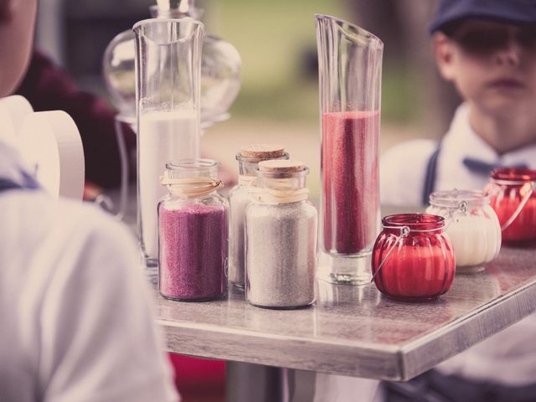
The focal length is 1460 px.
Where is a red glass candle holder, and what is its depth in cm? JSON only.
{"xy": [413, 257], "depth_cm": 122.3}
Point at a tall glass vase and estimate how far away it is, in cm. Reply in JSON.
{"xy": [348, 148], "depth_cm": 127.2}
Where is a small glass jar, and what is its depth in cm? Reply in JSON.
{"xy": [280, 239], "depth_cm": 118.8}
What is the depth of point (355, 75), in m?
1.28
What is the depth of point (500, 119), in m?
1.82
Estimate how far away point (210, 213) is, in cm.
121.4
